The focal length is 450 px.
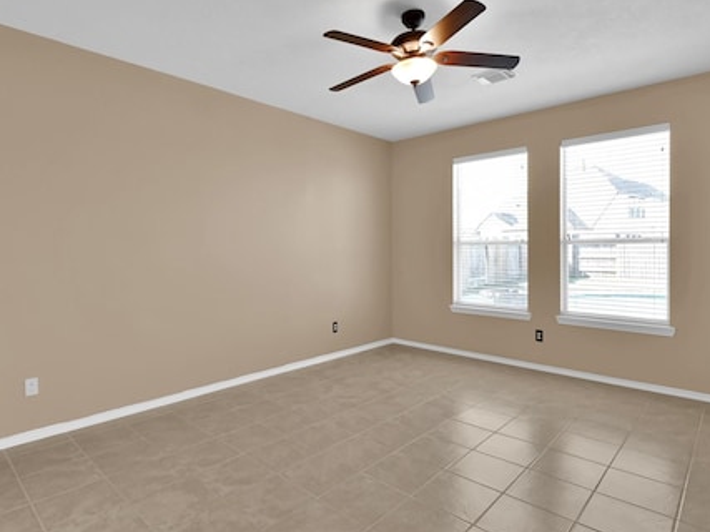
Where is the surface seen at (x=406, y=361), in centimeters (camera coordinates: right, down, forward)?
(57, 106, 506)

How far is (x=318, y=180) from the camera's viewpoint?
4993mm

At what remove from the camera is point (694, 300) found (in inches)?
151

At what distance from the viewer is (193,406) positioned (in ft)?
12.0

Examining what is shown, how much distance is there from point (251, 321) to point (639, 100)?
409 centimetres

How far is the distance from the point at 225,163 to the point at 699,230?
4105 millimetres

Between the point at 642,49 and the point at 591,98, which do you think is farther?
the point at 591,98

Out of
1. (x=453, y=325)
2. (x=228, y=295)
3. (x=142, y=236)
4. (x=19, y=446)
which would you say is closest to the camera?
(x=19, y=446)

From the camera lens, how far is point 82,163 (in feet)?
10.4

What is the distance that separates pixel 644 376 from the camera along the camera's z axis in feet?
13.5

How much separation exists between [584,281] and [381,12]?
3208 mm

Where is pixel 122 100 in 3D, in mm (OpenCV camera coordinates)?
(-1784, -1268, 3349)

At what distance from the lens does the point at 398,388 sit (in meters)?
4.13

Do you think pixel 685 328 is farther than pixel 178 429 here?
Yes

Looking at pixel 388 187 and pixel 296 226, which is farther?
pixel 388 187

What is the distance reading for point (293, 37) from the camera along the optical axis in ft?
9.88

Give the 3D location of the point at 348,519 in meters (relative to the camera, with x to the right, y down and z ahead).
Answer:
(-0.04, 1.20, 2.16)

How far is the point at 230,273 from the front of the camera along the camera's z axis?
4.15m

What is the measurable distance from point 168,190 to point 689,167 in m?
4.34

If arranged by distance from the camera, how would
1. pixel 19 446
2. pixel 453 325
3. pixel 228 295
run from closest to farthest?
pixel 19 446
pixel 228 295
pixel 453 325

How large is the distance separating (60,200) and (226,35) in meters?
1.62

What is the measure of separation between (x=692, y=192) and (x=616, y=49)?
1434 millimetres

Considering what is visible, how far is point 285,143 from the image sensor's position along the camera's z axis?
4613mm
